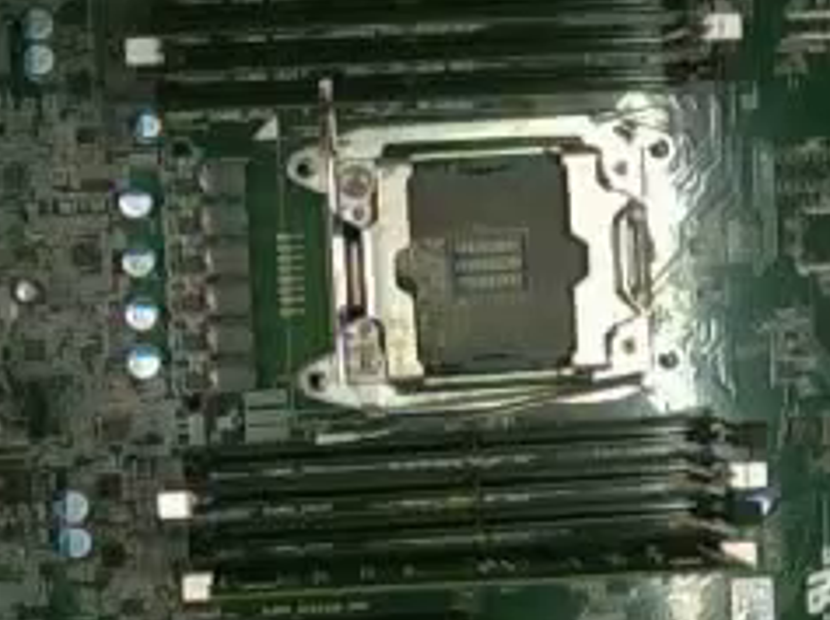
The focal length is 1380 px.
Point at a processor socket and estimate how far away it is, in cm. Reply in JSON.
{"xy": [495, 250], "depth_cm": 36.1}
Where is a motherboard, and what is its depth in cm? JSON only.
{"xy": [436, 348], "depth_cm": 36.2}
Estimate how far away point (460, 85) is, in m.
0.361
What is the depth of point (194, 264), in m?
0.360
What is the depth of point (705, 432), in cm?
36.5
